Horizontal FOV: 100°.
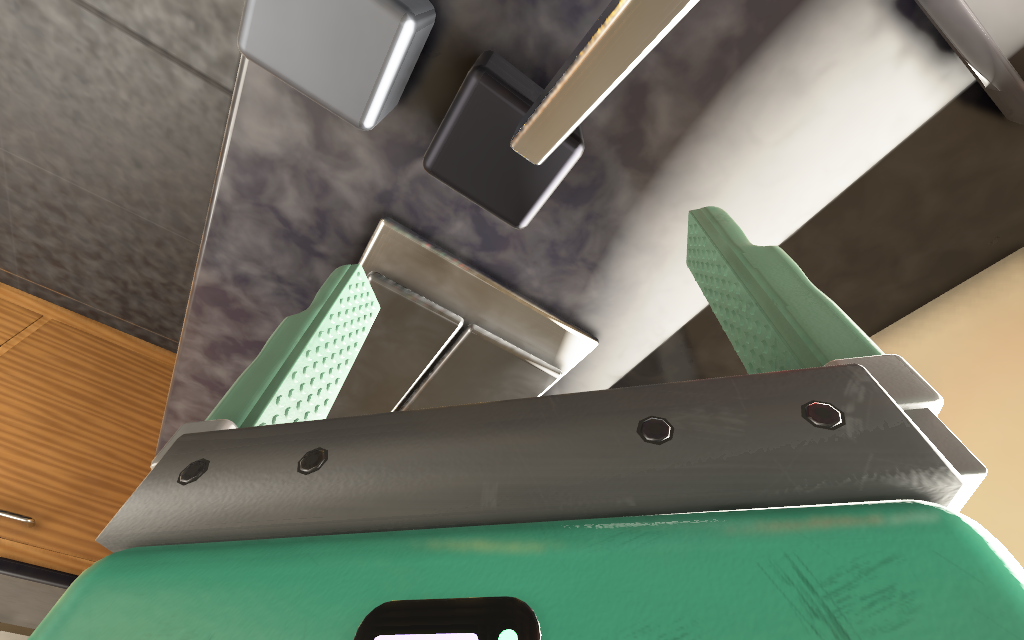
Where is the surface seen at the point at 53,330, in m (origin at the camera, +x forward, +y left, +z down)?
(1.734, 1.829, 0.042)

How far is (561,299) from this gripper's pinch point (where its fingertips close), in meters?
0.358

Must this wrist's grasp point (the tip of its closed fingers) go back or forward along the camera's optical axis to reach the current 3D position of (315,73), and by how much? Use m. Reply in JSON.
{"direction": "forward", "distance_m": 0.146}

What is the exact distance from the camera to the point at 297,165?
423 mm

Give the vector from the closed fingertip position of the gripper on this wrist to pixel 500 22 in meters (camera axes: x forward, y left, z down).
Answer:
(0.187, 0.012, -0.212)

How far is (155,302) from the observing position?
176.0cm

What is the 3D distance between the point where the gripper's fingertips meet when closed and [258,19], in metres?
0.272

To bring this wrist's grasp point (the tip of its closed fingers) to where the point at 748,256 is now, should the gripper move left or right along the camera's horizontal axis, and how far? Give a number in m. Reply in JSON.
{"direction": "right", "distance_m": 0.056}

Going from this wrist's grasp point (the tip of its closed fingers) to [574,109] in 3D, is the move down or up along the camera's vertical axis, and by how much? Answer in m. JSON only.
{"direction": "up", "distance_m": 0.080}

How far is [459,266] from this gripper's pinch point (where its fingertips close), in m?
0.325

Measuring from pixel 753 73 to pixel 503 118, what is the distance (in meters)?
0.212

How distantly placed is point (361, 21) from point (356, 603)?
1.075 feet

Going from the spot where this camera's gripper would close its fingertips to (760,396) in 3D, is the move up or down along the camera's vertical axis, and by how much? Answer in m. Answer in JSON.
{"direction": "down", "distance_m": 0.030}

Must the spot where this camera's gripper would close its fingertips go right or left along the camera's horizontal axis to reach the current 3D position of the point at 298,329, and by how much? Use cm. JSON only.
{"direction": "left", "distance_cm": 6.3}

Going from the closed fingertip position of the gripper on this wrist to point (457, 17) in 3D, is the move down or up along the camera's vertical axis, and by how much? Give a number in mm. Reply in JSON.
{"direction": "up", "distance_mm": 216}

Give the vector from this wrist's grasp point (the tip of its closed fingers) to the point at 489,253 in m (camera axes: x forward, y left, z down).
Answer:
(0.321, 0.027, -0.052)

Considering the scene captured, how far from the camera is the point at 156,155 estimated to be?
1364 mm

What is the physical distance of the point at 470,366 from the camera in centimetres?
54.3

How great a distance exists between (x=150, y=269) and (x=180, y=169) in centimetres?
50.3

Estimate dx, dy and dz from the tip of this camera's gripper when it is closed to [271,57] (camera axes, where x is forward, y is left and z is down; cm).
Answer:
(14.1, 16.5, -15.7)
